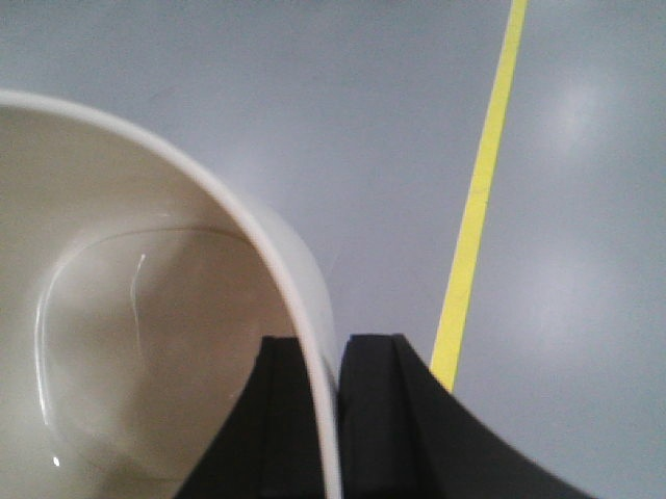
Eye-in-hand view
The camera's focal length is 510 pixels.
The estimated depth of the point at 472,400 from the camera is 1.019 meters.
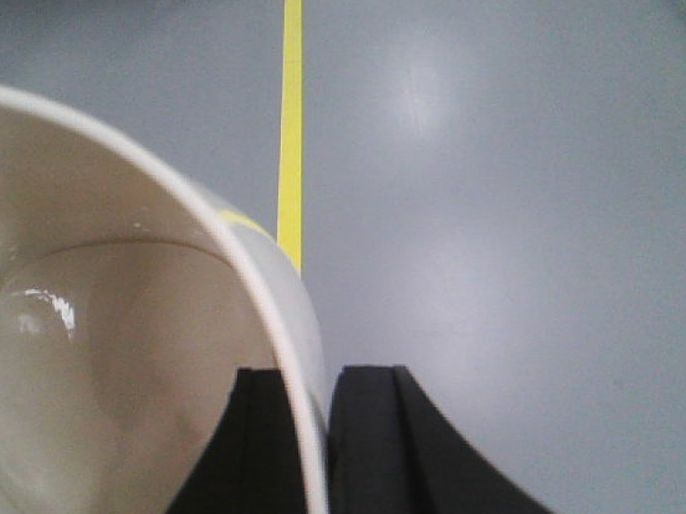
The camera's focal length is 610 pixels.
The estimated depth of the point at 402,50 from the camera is 1.768 meters.
